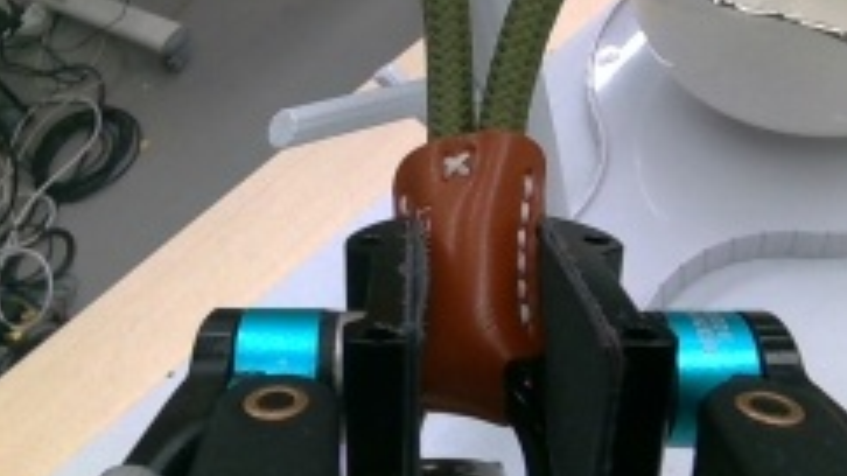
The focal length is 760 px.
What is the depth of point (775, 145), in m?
0.282
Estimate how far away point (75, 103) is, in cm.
149.6
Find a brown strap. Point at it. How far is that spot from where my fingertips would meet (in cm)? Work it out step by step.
Where the fingertips would meet: at (467, 298), depth ≈ 11.4 cm
Brown strap: at (470, 176), depth ≈ 9.3 cm
Forward = object depth − fingertip depth = 9.3 − 11.4 = -2.1 cm
Right of the fingertips ≈ -0.1 cm
Down from the fingertips ≈ -1.6 cm
Straight-line distance = √(forward² + right² + down²) = √((-2.1)² + (-0.1)² + (-1.6)²) = 2.6 cm
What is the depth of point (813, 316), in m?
0.259
